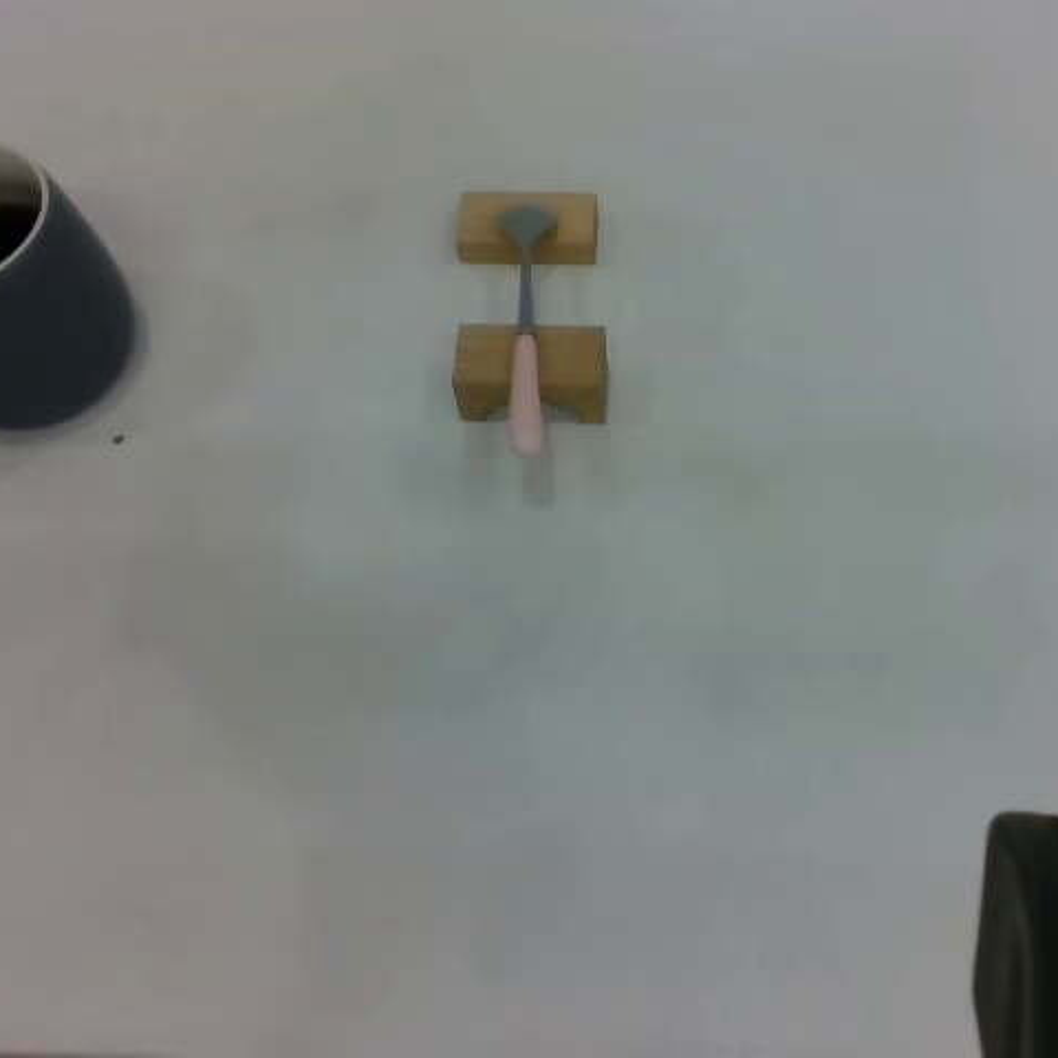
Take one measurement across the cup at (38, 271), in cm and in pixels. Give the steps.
Physical size: about 10.3 cm
Endpoints: (38, 166), (38, 428)
Size in the image = 428 - 166 = 262 px
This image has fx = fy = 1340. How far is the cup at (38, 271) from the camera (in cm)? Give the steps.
Depth = focal length * physical size / size in the image = 1340 * 10.3 / 262 = 52.7 cm
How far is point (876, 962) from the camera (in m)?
0.450
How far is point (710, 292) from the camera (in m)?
0.582
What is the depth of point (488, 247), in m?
0.586
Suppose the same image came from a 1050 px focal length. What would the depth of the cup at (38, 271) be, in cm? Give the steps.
Depth = focal length * physical size / size in the image = 1050 * 10.3 / 262 = 41.3 cm
